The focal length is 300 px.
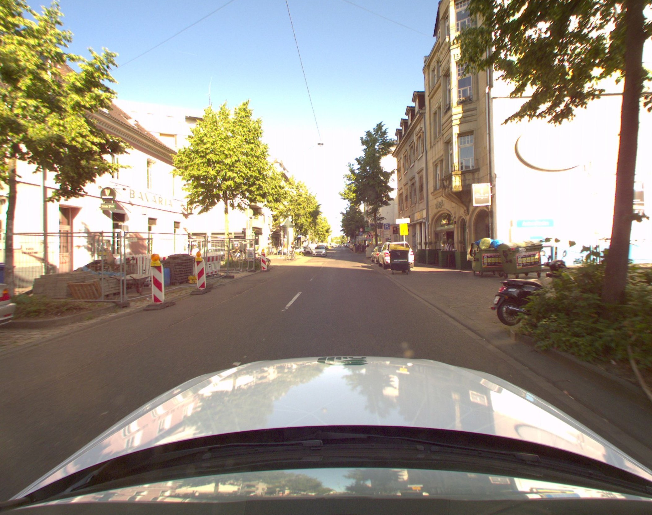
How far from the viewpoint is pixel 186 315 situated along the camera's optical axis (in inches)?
283

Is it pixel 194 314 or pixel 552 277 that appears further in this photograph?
pixel 194 314

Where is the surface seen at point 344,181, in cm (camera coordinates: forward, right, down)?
(2870, 184, -730)

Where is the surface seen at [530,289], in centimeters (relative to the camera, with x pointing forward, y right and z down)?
(464, 323, 50)

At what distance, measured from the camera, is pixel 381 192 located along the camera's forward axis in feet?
86.2

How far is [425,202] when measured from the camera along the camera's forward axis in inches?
956

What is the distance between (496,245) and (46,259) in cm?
1887

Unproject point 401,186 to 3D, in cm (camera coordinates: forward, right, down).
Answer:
(3304, 860, -788)

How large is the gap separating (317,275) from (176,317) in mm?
8704

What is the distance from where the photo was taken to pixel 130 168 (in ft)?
26.9

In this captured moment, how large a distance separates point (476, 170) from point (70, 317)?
16.5 m

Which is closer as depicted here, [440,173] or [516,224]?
[516,224]

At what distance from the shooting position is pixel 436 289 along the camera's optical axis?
991 centimetres

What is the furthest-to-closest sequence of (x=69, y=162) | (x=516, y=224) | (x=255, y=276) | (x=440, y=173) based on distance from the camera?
(x=440, y=173) → (x=255, y=276) → (x=516, y=224) → (x=69, y=162)

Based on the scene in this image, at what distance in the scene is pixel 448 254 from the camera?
17.7 m

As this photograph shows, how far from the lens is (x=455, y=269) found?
16015 mm

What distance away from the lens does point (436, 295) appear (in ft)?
29.2

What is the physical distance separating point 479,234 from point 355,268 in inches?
314

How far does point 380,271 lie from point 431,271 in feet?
10.1

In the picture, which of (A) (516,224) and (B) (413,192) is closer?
(A) (516,224)

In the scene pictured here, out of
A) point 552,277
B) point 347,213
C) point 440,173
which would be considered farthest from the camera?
point 347,213

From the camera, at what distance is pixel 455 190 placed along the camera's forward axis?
15.5m

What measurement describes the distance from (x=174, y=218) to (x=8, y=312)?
18920 mm
